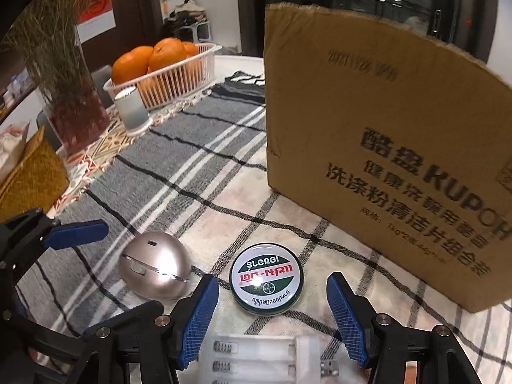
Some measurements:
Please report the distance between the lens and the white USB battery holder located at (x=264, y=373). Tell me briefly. Along the camera's viewing axis, the white USB battery holder located at (x=264, y=373) is 112mm out.
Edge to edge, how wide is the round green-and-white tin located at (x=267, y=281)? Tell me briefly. For the round green-and-white tin located at (x=267, y=281), the width is 47mm.
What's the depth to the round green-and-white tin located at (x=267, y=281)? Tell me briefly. The camera sees the round green-and-white tin located at (x=267, y=281) at a depth of 134mm.
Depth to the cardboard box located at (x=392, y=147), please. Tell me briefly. The distance from the camera to the cardboard box located at (x=392, y=147) is 92mm.
